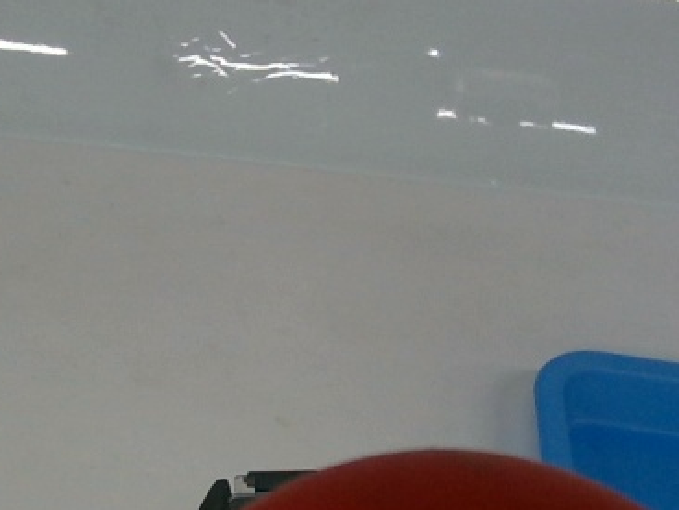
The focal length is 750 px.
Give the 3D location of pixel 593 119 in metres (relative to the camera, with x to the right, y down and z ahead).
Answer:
(0.187, -0.099, 0.581)

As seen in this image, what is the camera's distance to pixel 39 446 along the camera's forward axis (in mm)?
346

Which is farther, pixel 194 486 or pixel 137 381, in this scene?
pixel 137 381

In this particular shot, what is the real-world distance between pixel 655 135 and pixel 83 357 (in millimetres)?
441

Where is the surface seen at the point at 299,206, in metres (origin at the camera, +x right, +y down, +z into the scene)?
(-0.029, -0.034, 0.541)

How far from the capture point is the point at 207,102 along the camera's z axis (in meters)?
0.589

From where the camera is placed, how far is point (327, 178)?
577mm

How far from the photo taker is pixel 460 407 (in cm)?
39.5

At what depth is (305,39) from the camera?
0.573 m

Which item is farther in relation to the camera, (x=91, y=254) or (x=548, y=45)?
(x=548, y=45)

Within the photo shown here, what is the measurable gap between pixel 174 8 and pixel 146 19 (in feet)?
0.075

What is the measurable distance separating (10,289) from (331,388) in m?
0.204

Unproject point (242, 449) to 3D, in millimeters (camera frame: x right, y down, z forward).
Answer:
(-48, 97, 359)

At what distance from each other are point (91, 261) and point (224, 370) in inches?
5.10

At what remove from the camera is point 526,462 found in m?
0.082

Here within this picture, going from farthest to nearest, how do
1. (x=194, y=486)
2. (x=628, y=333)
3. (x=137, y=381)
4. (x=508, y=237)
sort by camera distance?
(x=508, y=237)
(x=628, y=333)
(x=137, y=381)
(x=194, y=486)

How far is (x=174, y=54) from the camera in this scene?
578 millimetres

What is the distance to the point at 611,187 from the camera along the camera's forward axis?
596mm

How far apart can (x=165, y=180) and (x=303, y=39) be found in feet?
0.479

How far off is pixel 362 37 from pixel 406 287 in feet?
0.670

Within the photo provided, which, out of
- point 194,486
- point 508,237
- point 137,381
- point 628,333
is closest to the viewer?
point 194,486

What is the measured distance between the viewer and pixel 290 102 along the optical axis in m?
0.587

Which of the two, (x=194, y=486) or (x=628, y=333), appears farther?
(x=628, y=333)
